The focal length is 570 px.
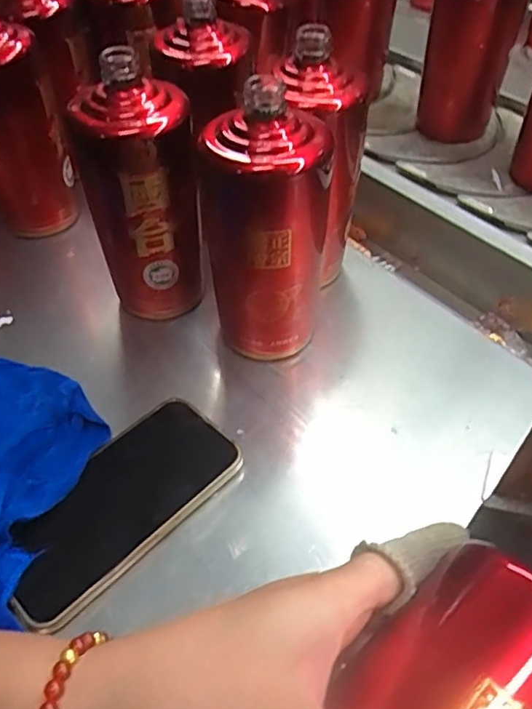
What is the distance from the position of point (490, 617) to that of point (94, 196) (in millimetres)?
366

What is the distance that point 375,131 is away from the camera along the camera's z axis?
60.1 centimetres

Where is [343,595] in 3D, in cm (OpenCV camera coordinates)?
(2.7, 8.5, 20.1)

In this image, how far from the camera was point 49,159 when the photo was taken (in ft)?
1.70

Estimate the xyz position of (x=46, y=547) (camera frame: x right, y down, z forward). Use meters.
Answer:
(-0.130, 0.114, 0.338)

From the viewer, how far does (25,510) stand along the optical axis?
1.160ft

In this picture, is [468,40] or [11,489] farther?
[468,40]

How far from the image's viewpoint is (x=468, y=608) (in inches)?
8.07

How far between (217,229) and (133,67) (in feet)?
0.37

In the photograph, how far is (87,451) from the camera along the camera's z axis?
1.275 feet

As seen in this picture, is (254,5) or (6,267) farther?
(6,267)

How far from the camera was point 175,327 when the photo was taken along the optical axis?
1.609ft

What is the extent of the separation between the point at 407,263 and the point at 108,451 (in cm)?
33.5

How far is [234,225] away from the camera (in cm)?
38.7

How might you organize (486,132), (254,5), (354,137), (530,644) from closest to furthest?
(530,644), (354,137), (254,5), (486,132)

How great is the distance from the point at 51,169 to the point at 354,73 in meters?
0.29

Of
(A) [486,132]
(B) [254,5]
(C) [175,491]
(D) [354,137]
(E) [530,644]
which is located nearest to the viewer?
(E) [530,644]

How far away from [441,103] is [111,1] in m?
0.33

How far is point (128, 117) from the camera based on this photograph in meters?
0.37

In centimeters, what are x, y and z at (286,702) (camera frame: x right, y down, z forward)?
(0.6, 10.4, 17.0)

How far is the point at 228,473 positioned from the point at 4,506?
13.9 centimetres

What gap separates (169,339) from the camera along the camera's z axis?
0.48 metres

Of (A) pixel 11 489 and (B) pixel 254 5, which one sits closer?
(A) pixel 11 489
